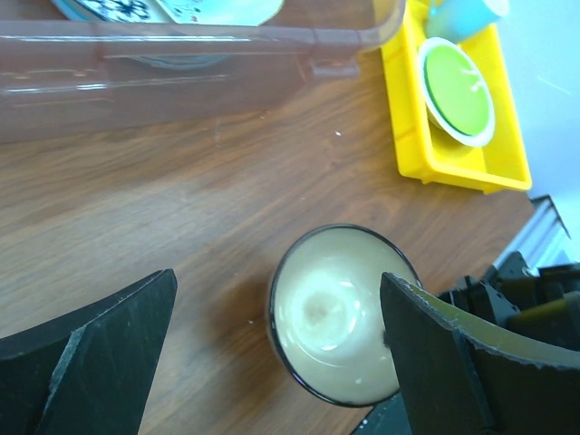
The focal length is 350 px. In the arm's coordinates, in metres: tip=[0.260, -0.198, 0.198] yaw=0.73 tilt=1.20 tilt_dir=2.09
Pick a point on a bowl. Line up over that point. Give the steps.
Bowl: at (324, 314)
Going straight down, the gripper lands at: (180, 305)
Offset right in the image ≈ 0.106 m
Offset up in the image ≈ -0.009 m
Image right, in the arm's axes = (cos(yaw), sin(yaw)) = (cos(0.73), sin(0.73)) = (0.745, 0.667)
Image up, in the arm's axes = (-sin(yaw), cos(yaw)) = (-0.667, 0.745)
Move = offset right · image right + offset up · image up = 0.106 · (0.745, 0.667) + (-0.009) · (-0.667, 0.745) = (0.085, 0.064) m
Target = tip + move = (0.260, -0.198) + (0.085, 0.064) = (0.345, -0.134) m
Length of the move = √(0.085² + 0.064²) = 0.106 m
Lined up already (within 0.02 m)? 0.106 ≥ 0.02, so no
